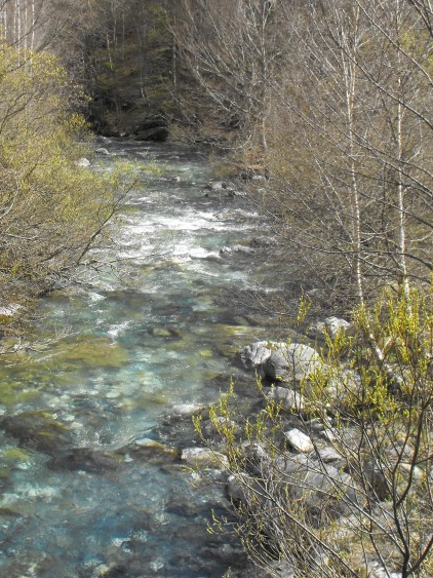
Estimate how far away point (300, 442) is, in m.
7.00
